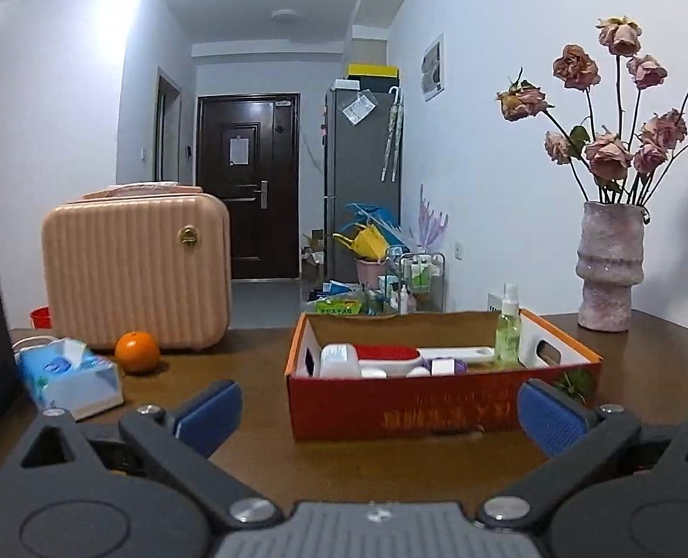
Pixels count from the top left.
Depth reading at the surface at x=271, y=233? A rough figure will do. Answer: The camera is 488 cm from the surface at x=271, y=233.
Which one is deeper in the image, the dark panelled entrance door near x=246, y=184 or the surface at x=430, y=266? Answer: I'd go with the dark panelled entrance door near x=246, y=184.
what's the real distance the surface at x=430, y=266 to the surface at x=271, y=233
A rough figure will do. Answer: They're about 299 cm apart.
